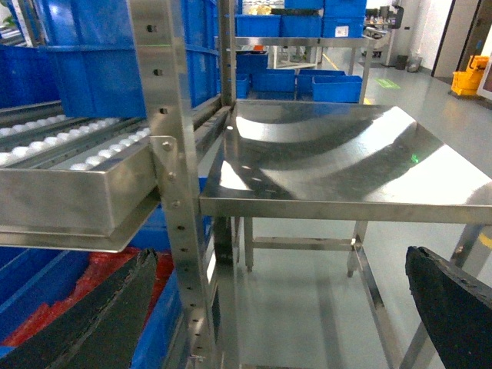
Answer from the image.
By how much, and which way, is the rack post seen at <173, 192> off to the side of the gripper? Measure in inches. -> 5.2 in to the left
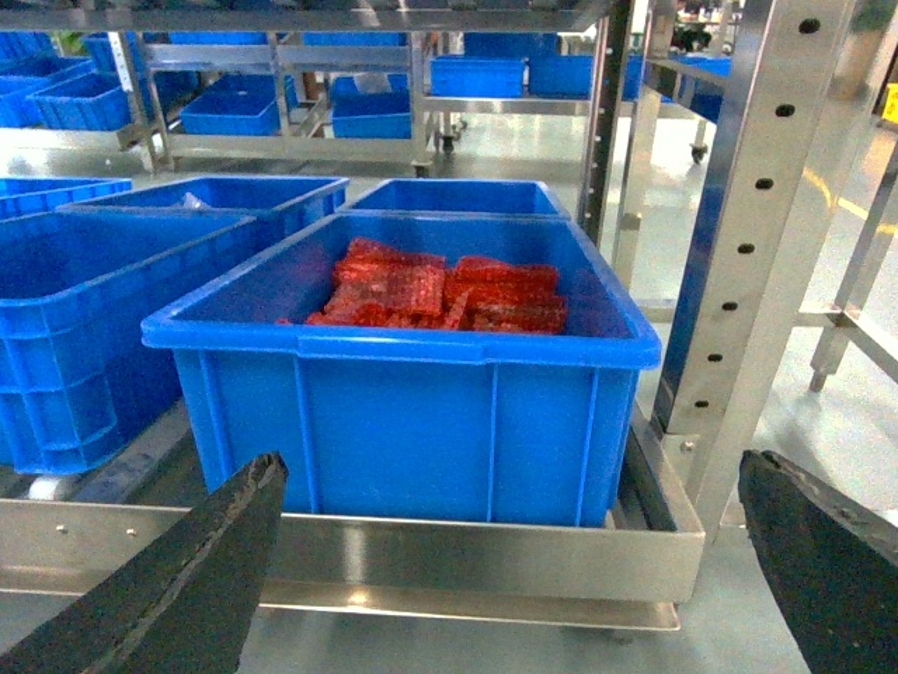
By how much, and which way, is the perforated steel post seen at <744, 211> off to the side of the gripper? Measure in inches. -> 8.0 in to the right
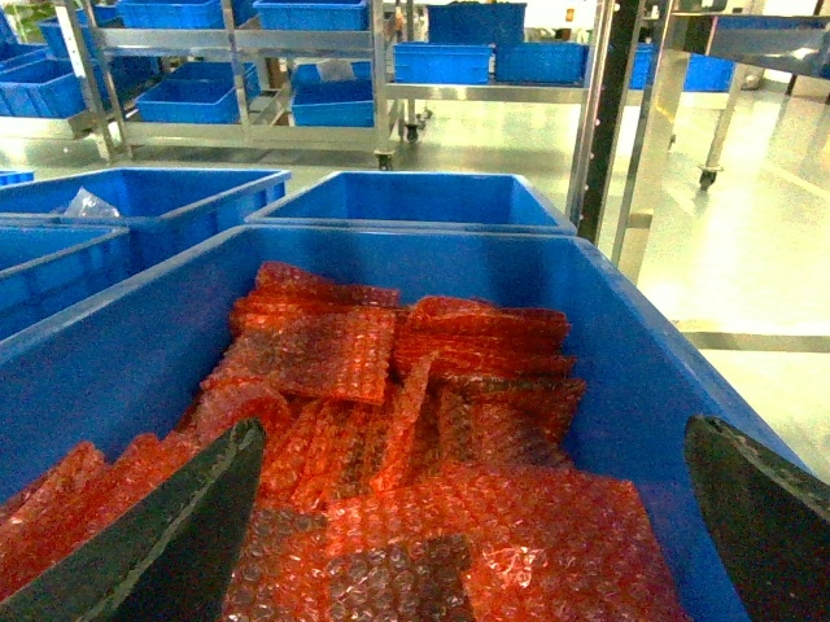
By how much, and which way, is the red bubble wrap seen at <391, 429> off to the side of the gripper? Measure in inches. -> 1.3 in to the left
